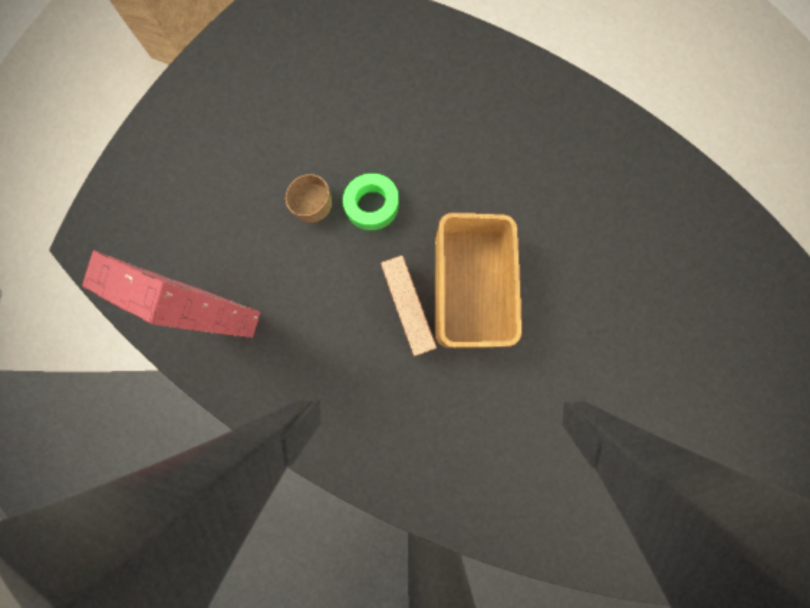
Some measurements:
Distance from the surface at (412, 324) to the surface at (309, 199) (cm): 17.5
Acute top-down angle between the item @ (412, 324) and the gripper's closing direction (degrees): 69
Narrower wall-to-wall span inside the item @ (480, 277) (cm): 6.4
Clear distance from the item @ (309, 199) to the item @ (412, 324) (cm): 8.4
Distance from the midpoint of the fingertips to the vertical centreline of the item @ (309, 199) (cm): 21.4
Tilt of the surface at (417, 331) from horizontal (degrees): 0
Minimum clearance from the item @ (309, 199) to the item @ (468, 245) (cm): 11.5
